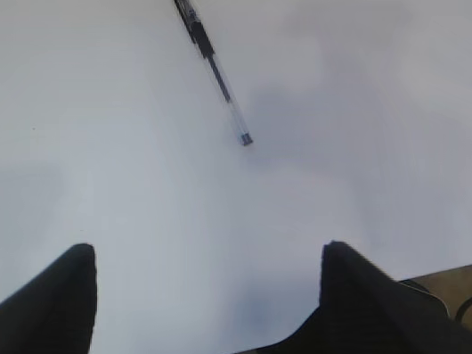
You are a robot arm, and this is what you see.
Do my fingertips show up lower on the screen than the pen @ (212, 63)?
Yes.
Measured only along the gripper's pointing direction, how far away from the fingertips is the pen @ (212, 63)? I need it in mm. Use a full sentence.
Along where the gripper points, the separation between its tips and the pen @ (212, 63) is 275 millimetres.
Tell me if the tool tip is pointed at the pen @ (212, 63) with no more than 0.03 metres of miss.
Yes.
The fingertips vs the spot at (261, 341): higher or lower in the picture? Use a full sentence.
The fingertips are higher in the picture.
